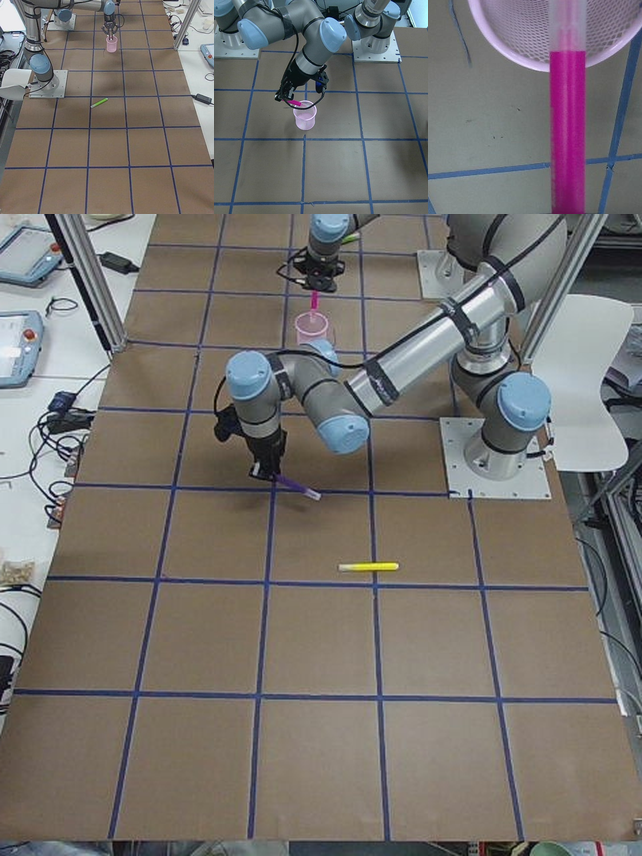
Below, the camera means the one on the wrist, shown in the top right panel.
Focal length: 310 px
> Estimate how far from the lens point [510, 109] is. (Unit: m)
0.317 m
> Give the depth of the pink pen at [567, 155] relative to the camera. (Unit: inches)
5.1 in
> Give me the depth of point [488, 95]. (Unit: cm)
30.3 cm
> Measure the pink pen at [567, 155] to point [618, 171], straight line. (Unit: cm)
29.6 cm
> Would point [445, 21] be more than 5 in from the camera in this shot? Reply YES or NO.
YES
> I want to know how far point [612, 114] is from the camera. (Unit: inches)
13.2 in
